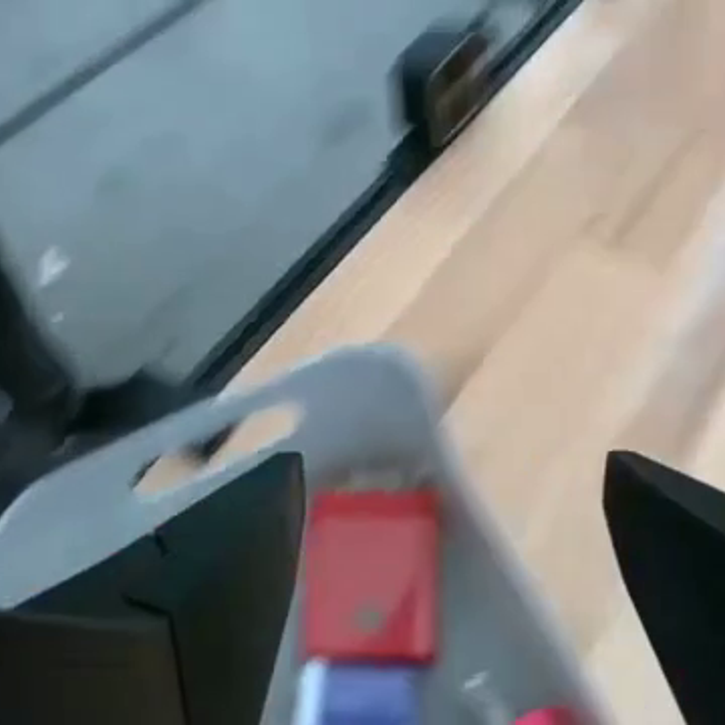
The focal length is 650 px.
1. How far apart are the jaw tips and the red block located at x=369, y=574?
The red block located at x=369, y=574 is 118 mm away.
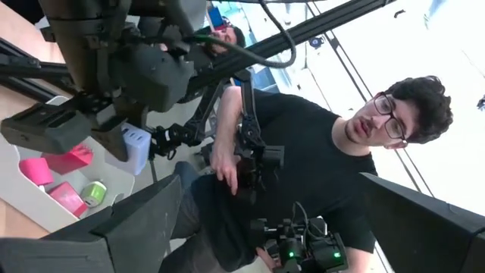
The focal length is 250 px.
2. How far apart are the jaw tips and the charger located at x=136, y=149?
The charger located at x=136, y=149 is 215 mm away.
